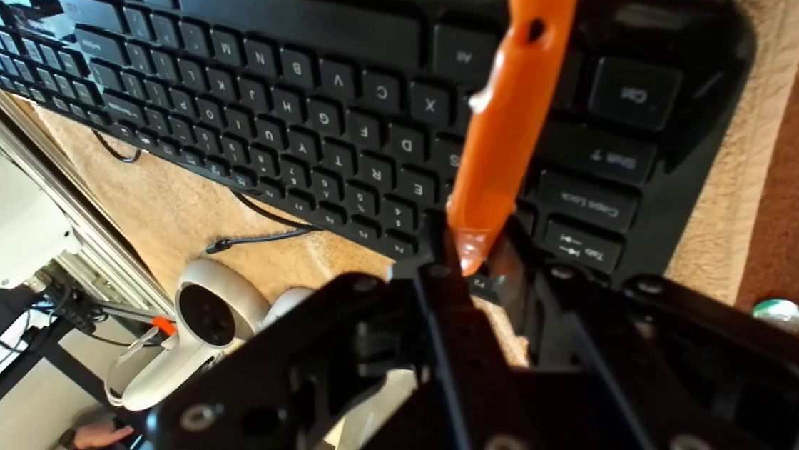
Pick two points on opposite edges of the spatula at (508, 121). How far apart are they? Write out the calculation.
True size ≈ 1.8 cm
Edges: (471, 109), (540, 133)
Apparent size = √((540 − 471)² + (133 − 109)²) = 73 px
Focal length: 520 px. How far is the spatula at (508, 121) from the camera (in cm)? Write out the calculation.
Distance = focal length × true size ÷ apparent size = 520 × 1.8 ÷ 73 = 12.8 cm
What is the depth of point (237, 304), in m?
0.438
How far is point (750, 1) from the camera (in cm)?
14.3
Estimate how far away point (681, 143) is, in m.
0.136
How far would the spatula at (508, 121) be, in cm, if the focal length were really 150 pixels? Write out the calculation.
Distance = focal length × true size ÷ apparent size = 150 × 1.8 ÷ 73 = 3.7 cm
